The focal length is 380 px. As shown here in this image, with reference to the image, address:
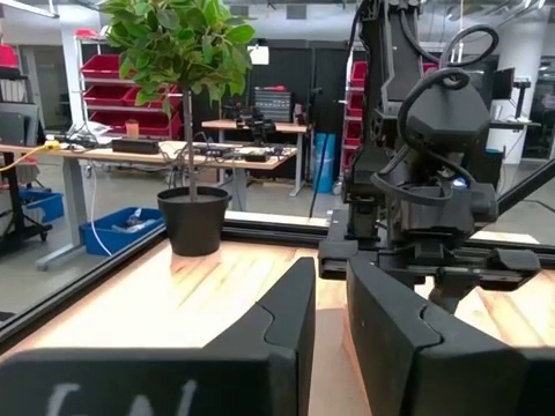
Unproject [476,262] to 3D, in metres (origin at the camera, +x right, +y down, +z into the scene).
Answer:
(0.167, 0.046, 0.303)

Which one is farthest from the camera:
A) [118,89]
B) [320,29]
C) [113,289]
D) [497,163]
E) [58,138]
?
[320,29]

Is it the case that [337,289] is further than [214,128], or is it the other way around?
[214,128]

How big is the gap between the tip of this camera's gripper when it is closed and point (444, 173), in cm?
23.2

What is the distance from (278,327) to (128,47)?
0.593 meters

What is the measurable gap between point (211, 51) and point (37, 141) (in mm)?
2167

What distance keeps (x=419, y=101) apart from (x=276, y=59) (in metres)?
4.047

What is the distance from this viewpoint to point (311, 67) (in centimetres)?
398.1

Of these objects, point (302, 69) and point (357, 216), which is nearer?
point (357, 216)

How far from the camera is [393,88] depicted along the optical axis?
407 mm

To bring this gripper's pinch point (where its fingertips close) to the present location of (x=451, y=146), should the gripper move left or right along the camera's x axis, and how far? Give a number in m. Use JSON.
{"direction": "right", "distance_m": 0.121}

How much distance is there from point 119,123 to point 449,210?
13.621 ft

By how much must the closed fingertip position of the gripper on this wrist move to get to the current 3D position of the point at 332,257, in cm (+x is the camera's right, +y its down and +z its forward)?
(3.1, 2.2, 20.9)

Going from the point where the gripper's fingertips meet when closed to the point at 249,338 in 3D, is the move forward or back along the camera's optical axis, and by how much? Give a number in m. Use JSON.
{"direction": "back", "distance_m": 0.047}

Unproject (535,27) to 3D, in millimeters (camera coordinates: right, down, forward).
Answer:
(3054, -2140, 4230)

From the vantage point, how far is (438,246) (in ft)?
0.986

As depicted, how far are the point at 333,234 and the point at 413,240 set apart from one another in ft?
1.196

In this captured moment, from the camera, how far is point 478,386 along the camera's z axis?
1.65 inches

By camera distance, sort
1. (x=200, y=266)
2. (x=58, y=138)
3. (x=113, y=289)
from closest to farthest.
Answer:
(x=113, y=289) < (x=200, y=266) < (x=58, y=138)

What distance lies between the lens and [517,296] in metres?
0.513

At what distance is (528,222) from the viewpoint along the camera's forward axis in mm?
3185

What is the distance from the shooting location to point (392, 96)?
0.401 m

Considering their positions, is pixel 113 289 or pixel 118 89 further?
pixel 118 89

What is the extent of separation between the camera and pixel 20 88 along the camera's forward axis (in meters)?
2.501

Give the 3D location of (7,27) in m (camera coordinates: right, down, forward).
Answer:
(-3.410, -2.291, 4.908)

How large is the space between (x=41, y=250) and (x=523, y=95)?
13.961ft

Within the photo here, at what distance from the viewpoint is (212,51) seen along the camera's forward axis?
55.5 centimetres
